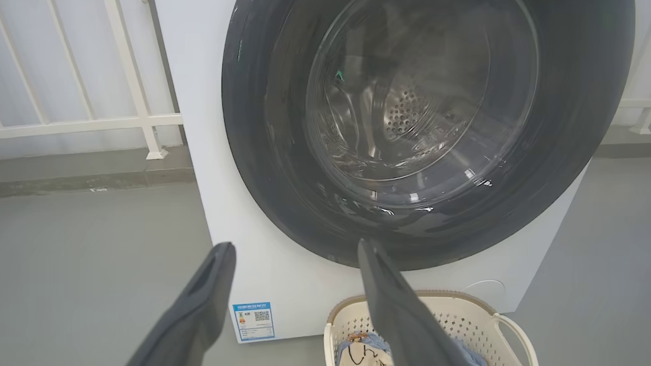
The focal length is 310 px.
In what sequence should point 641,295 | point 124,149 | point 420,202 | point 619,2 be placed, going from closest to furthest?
point 619,2, point 420,202, point 641,295, point 124,149

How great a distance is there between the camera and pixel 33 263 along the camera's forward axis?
2.529 ft

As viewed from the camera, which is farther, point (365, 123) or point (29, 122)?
point (29, 122)

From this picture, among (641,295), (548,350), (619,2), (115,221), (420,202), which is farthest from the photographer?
(115,221)

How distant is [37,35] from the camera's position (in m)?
0.923

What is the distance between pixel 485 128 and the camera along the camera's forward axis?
0.460 m

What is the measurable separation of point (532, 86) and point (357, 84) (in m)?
0.213

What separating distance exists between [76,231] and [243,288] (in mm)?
750

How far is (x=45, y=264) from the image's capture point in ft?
2.533

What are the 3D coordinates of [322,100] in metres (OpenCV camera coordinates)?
(-0.004, -0.106, 0.407)

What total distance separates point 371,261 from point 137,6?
118.5 centimetres

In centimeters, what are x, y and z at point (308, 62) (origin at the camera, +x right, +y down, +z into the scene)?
(-2.0, -13.6, 35.9)

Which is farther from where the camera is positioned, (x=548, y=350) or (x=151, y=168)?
(x=151, y=168)

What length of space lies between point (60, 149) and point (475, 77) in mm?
1453

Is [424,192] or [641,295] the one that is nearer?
[424,192]

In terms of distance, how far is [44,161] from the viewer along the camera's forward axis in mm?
1154

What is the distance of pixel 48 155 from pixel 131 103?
1.499 ft

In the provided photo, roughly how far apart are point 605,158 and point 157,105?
1842 mm

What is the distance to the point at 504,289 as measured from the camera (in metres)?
0.608

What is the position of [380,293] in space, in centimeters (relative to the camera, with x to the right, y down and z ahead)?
(1.6, 3.2, 9.0)

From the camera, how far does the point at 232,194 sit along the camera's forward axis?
16.44 inches

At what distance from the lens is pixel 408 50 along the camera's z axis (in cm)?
40.7

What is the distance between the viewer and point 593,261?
81.2cm
